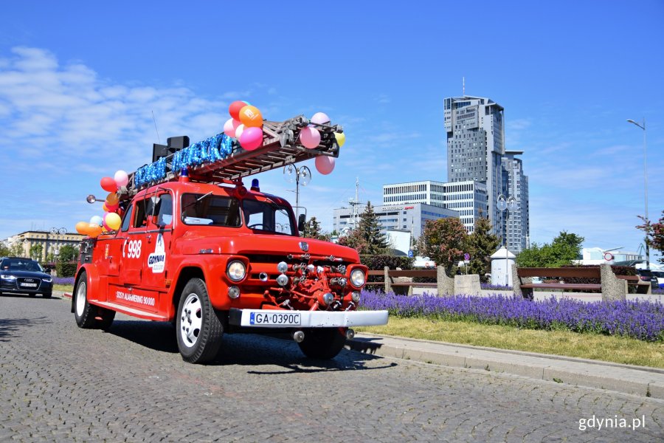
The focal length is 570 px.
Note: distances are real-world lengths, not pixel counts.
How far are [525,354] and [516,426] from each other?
11.5 feet

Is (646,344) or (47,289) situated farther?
(47,289)

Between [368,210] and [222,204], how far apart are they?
203 feet

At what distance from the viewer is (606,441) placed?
4.30 metres

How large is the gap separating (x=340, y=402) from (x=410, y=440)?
4.01ft

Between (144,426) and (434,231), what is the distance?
58.9 meters

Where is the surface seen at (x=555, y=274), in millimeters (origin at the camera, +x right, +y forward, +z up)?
(4470, 11461, -1057)

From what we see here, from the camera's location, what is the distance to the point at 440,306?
12.3 metres

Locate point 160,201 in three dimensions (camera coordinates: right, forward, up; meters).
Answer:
(-2.56, 8.52, 0.30)

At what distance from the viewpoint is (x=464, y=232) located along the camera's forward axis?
60.8 meters

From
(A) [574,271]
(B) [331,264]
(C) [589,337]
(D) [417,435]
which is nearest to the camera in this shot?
(D) [417,435]

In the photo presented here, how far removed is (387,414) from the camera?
4.86m

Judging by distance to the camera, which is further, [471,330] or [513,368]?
[471,330]

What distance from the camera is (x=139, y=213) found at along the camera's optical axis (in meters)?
9.16

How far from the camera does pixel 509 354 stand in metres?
7.93

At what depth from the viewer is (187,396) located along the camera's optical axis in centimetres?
524

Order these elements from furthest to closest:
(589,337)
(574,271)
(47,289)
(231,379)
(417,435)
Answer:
(47,289) → (574,271) → (589,337) → (231,379) → (417,435)

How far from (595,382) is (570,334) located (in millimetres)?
3282

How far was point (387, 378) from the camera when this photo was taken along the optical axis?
21.7 ft

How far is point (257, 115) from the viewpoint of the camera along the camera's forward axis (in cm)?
791

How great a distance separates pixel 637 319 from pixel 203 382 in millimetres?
6876

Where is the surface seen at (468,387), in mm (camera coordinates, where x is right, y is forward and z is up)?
(1471, 6184, -1798)

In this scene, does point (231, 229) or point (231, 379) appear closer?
point (231, 379)
